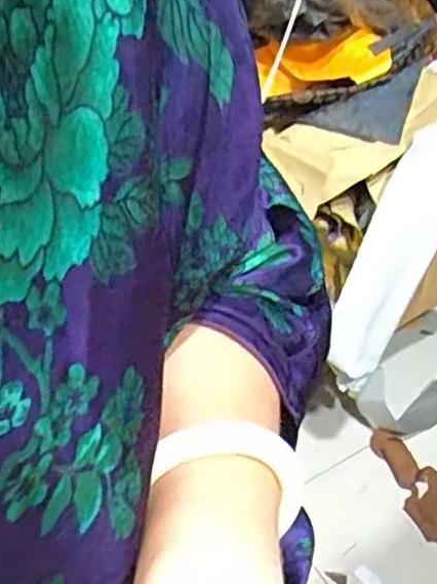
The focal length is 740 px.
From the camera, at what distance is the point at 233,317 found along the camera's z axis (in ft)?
1.177

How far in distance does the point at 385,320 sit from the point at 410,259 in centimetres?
8.6

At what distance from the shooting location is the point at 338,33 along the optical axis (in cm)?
92.8

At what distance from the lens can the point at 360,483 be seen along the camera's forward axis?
112.0 centimetres

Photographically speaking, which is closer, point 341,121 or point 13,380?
point 13,380

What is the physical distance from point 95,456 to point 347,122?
0.768m

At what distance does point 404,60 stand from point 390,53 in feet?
0.116

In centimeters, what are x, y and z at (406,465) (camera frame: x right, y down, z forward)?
(28.8, 26.6, 110.5)

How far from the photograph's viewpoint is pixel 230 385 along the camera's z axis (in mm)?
362

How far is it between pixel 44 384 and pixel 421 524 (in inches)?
37.79

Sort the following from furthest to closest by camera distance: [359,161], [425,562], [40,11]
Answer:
[425,562]
[359,161]
[40,11]

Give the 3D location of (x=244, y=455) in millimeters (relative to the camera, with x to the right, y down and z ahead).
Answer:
(11, 67, 303)

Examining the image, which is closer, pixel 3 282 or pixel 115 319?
pixel 3 282

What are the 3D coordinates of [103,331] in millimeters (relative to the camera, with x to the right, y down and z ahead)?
(-36, 13, 238)

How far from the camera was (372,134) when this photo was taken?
0.898 metres

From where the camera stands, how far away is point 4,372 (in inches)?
8.39

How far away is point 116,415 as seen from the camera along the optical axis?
0.244 metres

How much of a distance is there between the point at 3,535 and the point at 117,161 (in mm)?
117

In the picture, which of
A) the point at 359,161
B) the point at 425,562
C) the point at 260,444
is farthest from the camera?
the point at 425,562

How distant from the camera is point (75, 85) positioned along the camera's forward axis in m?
0.220

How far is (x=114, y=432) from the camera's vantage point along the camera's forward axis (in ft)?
0.799

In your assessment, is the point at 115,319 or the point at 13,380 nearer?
the point at 13,380

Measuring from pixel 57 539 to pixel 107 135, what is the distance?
126 mm
